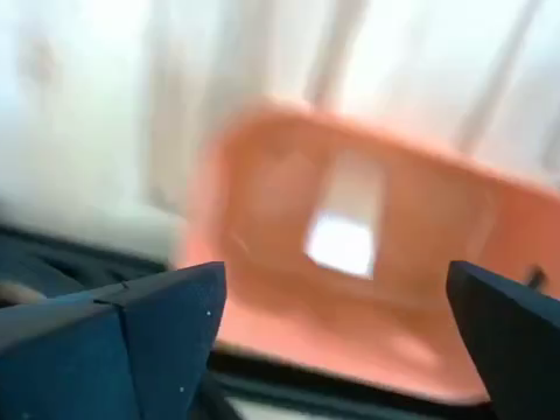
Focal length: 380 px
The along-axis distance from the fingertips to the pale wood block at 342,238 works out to 4 inches.
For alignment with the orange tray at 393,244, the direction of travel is right.
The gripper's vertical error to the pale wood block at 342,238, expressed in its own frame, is 1 inch down.
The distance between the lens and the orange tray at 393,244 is 8 inches.
